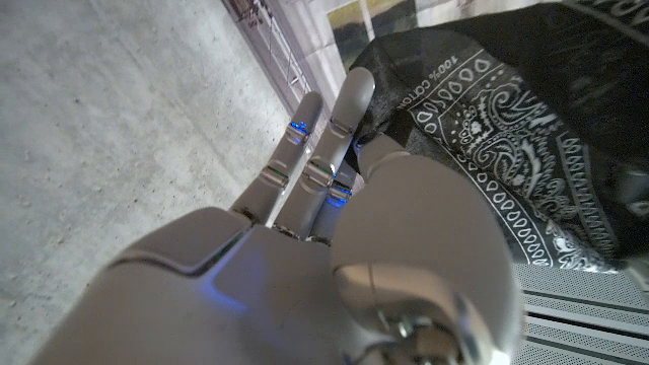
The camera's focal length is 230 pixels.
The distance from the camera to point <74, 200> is 35.4 centimetres.
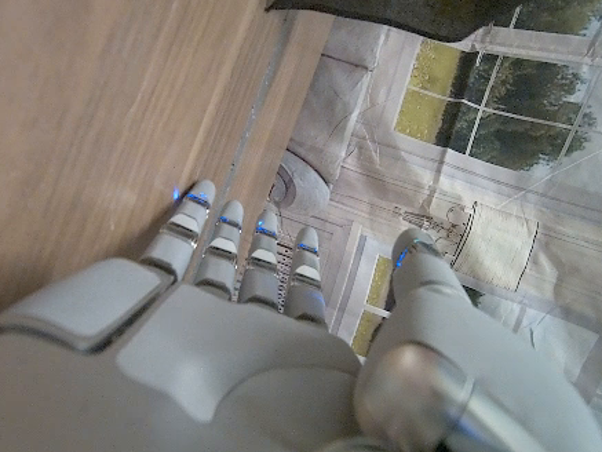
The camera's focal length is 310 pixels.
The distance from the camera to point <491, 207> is 53.4 centimetres.
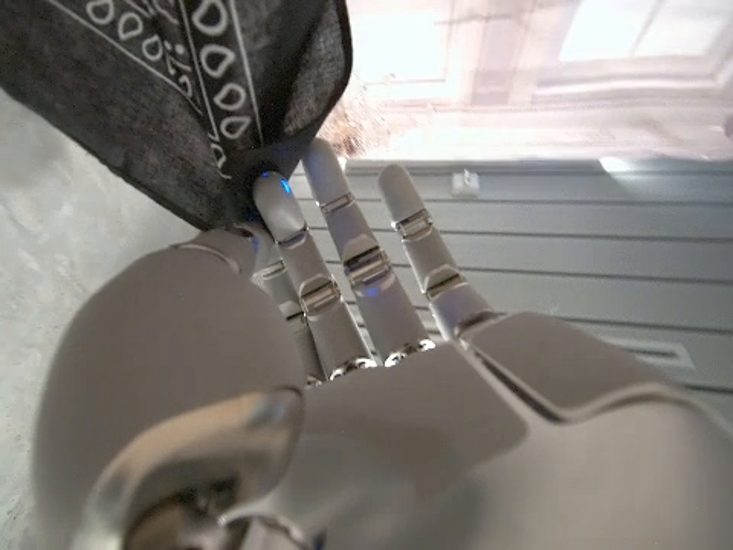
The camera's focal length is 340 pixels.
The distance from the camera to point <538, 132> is 69.0 centimetres.
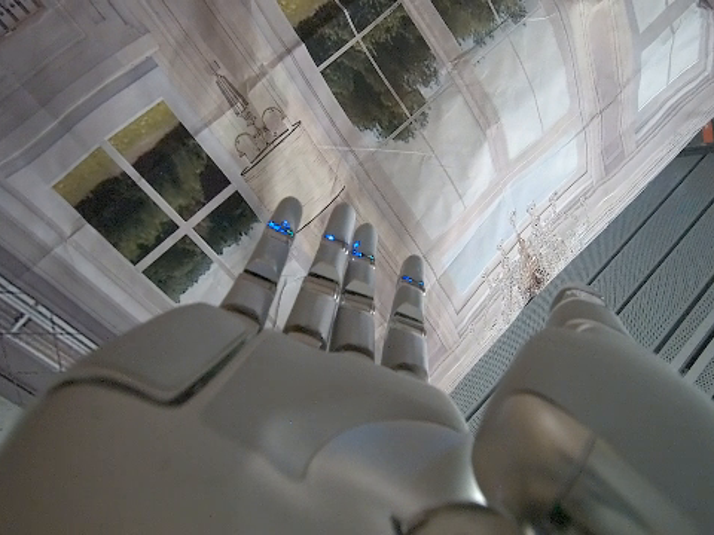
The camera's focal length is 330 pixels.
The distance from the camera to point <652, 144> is 71.6 centimetres.
